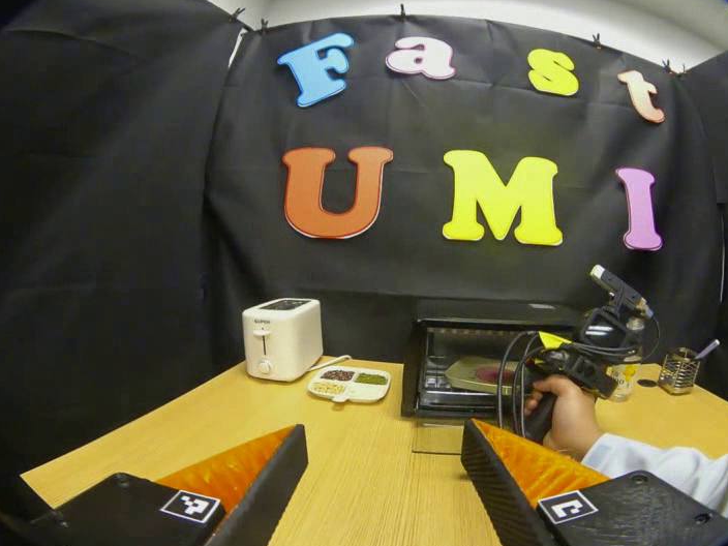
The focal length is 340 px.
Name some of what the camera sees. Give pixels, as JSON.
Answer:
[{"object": "glass door", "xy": [441, 435]}]

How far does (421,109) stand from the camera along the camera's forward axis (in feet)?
2.679

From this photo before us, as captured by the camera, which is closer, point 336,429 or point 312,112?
point 336,429

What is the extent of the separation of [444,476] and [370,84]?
3.384ft

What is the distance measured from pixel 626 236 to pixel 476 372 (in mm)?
665

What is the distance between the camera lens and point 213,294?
33.53 inches

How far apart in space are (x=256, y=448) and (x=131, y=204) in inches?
28.93

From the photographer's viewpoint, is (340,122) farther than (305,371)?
Yes

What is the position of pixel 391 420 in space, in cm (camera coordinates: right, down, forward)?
(3.9, 25.9, 46.4)

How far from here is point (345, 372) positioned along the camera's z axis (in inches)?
24.60

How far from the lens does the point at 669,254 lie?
0.684m

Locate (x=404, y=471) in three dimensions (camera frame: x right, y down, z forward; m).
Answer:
(0.045, 0.272, 0.332)

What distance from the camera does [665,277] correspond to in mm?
687

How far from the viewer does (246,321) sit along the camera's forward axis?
23.06 inches

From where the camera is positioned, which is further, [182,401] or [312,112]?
[312,112]

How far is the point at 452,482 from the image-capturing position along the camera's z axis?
0.301m

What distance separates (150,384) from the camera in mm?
648

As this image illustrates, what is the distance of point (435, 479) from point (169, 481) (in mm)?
338
